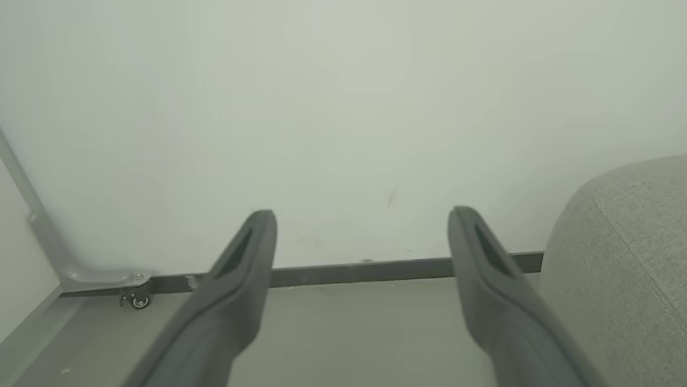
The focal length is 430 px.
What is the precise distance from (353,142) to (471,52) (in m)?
0.239

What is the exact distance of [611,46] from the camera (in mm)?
665

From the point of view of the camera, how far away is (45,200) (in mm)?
953

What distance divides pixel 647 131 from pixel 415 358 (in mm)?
536

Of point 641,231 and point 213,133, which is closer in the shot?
point 641,231

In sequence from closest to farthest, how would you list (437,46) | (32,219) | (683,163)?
1. (683,163)
2. (437,46)
3. (32,219)

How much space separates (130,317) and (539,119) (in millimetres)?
934

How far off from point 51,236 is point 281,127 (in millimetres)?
626

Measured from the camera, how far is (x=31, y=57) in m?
0.809

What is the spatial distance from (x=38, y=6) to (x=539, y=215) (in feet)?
3.158

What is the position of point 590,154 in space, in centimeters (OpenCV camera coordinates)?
(42.0, -6.6, 74.6)

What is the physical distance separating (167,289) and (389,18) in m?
0.769

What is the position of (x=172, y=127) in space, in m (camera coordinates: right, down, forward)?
(-0.320, -0.122, 0.831)

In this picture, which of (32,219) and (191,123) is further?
(32,219)

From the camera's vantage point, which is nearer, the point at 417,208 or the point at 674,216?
the point at 674,216

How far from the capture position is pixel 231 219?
2.932 feet

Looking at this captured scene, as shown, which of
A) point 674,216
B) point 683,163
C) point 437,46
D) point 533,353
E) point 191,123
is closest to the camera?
point 533,353

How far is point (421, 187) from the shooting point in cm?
81.8

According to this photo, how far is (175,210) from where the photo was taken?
3.014 feet

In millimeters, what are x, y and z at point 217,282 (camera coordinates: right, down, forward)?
(-26, 18, 88)

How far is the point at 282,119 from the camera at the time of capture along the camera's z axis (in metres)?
0.793

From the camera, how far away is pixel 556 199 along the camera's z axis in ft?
2.588

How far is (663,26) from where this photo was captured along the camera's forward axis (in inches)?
25.32
